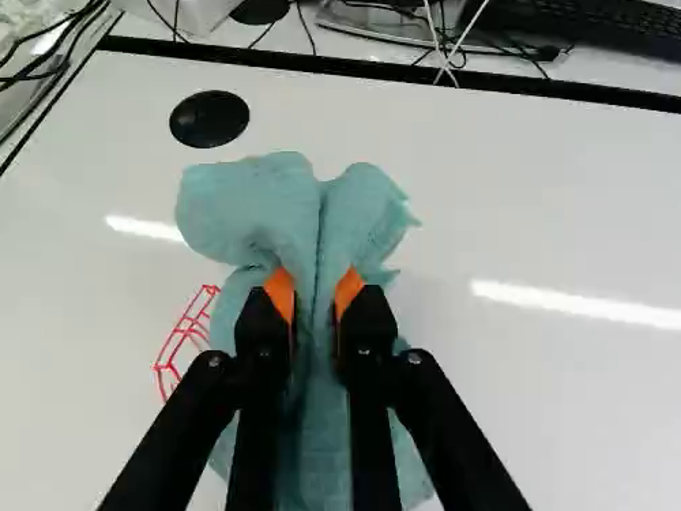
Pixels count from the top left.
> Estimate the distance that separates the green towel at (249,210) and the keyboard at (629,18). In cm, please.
about 57.3 cm
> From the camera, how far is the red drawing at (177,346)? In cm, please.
about 24.0 cm
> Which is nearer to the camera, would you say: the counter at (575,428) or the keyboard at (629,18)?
the counter
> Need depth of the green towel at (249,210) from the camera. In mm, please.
about 160 mm
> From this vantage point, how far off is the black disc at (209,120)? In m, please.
about 0.351 m
